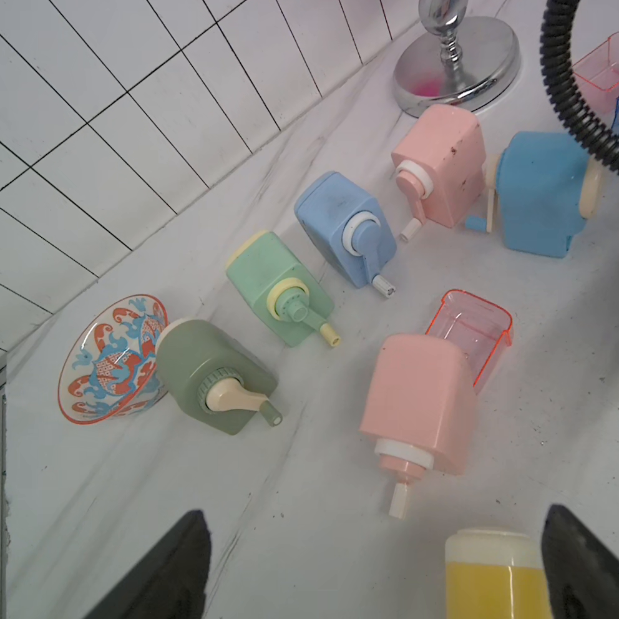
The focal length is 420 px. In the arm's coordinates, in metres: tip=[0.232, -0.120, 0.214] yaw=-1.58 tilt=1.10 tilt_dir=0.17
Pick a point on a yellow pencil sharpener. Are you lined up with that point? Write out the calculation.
Yellow pencil sharpener: at (498, 599)
Spot straight below the gripper: (447, 560)
Gap right in the picture ≈ 0.020 m
Gap up in the picture ≈ -0.014 m
Picture right, in the arm's axes = (cos(yaw), sin(yaw)) = (cos(-1.58), sin(-1.58)) = (-0.009, -1.000)
Picture up, in the arm's axes = (-sin(yaw), cos(yaw)) = (1.000, -0.009)
Move = gap right * picture right + gap up * picture up = 0.020 * (-0.009, -1.000) + (-0.014) * (1.000, -0.009) = (-0.014, -0.020) m
Goal = tip + move = (0.232, -0.120) + (-0.014, -0.020) = (0.218, -0.140) m
Distance to move = sqrt((-0.014)^2 + (-0.020)^2) = 0.024 m
Lined up (within 0.02 m)? 0.024 >= 0.02, so no
